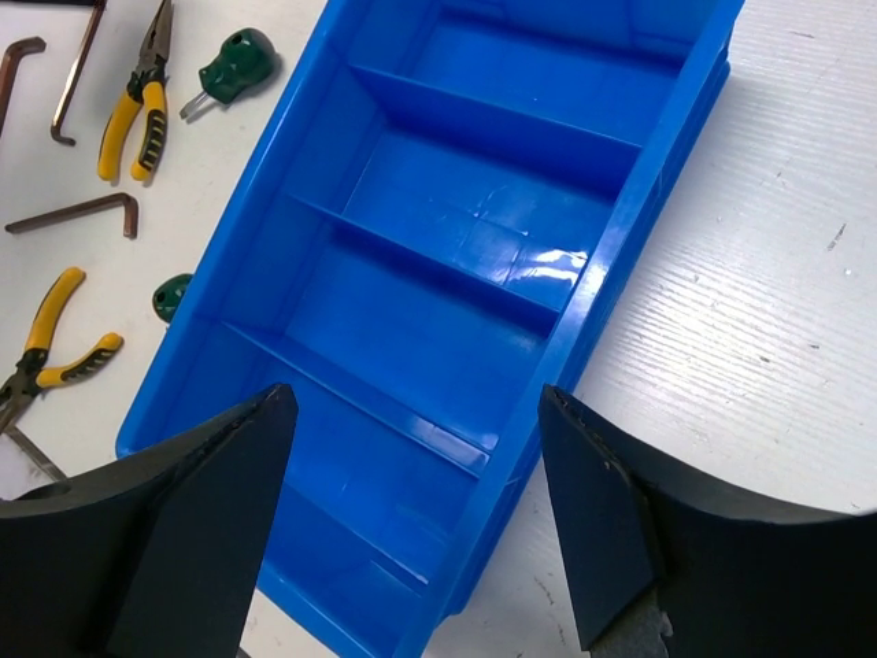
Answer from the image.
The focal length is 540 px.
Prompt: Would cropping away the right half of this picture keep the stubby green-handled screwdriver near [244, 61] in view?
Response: yes

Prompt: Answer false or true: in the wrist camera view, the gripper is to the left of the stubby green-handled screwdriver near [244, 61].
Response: false

